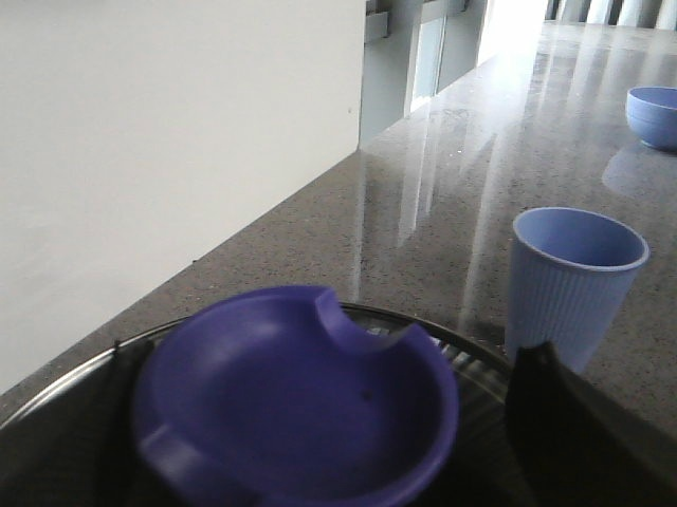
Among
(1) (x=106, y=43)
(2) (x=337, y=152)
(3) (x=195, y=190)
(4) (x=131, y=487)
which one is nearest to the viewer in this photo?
(4) (x=131, y=487)

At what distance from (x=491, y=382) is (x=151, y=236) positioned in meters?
0.338

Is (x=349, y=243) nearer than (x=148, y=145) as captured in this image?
No

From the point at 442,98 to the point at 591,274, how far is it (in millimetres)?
789

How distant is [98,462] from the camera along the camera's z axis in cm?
8.6

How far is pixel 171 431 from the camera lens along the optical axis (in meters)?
0.092

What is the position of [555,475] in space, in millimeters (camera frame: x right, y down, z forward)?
(37, 42, 90)

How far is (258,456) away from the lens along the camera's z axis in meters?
0.099

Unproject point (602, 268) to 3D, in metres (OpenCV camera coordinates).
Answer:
(0.158, 0.022, 0.315)

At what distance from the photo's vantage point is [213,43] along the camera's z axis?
0.438m

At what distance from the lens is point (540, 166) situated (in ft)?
2.425

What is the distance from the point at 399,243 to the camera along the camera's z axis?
0.542 metres

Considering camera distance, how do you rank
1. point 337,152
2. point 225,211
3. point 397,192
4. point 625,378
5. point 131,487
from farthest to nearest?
1. point 337,152
2. point 397,192
3. point 225,211
4. point 625,378
5. point 131,487

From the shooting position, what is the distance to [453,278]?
488 mm

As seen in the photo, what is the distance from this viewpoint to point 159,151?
1.359ft

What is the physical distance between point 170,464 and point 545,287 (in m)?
0.293

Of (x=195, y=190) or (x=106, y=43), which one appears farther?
(x=195, y=190)

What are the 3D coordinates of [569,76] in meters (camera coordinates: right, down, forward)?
(0.553, -0.375, 1.261)

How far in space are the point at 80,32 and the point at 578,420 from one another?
0.353 metres

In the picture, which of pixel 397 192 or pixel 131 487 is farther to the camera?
pixel 397 192

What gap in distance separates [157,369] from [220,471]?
25 millimetres

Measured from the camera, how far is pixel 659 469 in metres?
0.069

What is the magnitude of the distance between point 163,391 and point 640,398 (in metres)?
0.370
